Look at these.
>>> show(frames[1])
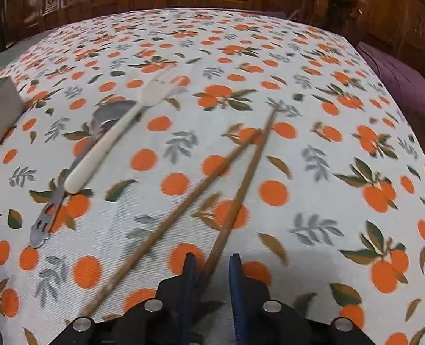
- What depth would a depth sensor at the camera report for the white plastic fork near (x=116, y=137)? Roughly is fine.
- Depth: 187 millimetres.
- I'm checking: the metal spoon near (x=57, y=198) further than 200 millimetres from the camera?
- No.
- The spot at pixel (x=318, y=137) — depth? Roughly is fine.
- Looks like 197 millimetres.
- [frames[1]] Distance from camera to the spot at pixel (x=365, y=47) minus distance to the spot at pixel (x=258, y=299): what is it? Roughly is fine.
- My estimate is 695 millimetres.
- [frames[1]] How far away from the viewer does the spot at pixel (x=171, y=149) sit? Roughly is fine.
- That's 180 millimetres.
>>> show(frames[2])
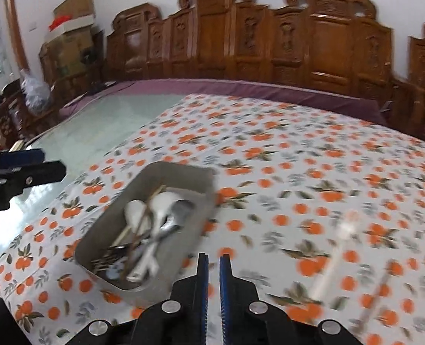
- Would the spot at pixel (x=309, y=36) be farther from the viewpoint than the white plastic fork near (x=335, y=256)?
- Yes.
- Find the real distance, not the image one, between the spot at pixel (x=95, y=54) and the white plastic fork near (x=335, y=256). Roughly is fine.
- 2042 millimetres or so.
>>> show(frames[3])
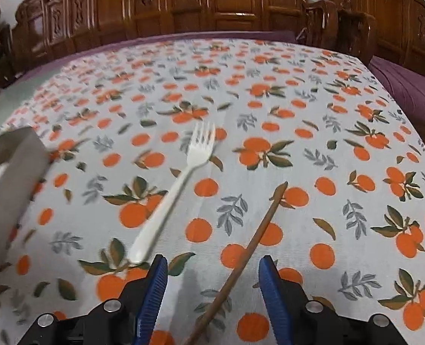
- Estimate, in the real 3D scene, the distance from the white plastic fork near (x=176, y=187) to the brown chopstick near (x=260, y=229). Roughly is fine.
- Around 82 millimetres, point to point.
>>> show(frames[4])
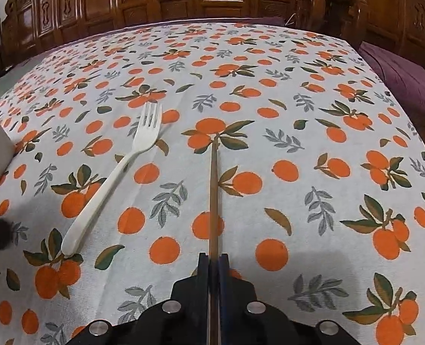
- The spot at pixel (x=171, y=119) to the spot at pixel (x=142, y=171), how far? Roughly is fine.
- Estimated: 68 millimetres.
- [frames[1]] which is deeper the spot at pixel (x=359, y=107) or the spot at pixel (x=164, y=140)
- The spot at pixel (x=359, y=107) is the farther one.
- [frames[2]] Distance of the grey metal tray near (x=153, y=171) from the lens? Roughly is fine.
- 379 millimetres from the camera.
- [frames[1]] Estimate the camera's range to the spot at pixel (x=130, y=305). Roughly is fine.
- 108 millimetres.
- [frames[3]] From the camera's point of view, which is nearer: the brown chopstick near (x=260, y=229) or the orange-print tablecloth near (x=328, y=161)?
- The brown chopstick is nearer the lens.
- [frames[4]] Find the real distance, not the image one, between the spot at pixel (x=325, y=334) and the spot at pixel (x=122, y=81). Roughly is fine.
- About 347 millimetres, straight-line.
